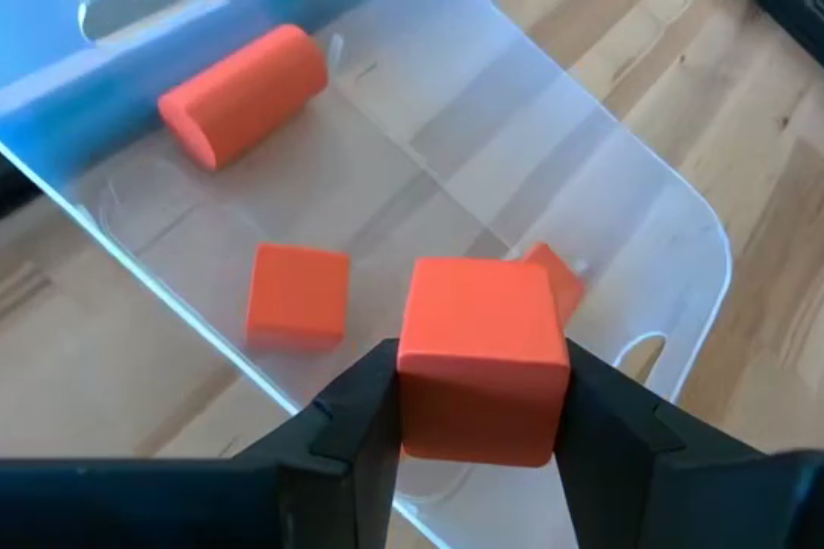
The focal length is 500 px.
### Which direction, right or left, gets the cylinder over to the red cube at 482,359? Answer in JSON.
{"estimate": "right"}

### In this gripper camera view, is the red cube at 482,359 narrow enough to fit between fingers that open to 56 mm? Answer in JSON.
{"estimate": true}

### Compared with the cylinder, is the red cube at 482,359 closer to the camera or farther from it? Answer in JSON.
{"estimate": "closer"}

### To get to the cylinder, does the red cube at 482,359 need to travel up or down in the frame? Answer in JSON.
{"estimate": "up"}

